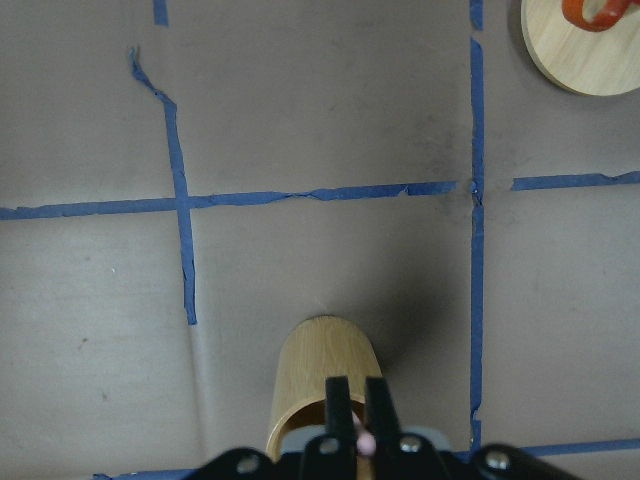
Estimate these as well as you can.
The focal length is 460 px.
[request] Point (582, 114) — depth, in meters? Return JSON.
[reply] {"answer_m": 0.363}
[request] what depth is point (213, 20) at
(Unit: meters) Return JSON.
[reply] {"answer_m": 0.346}
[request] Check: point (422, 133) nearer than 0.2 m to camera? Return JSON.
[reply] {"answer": false}
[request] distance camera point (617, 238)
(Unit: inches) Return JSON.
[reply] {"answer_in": 15.0}
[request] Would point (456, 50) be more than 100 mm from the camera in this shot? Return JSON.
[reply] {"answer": true}
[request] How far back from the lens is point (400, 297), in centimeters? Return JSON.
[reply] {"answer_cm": 38.5}
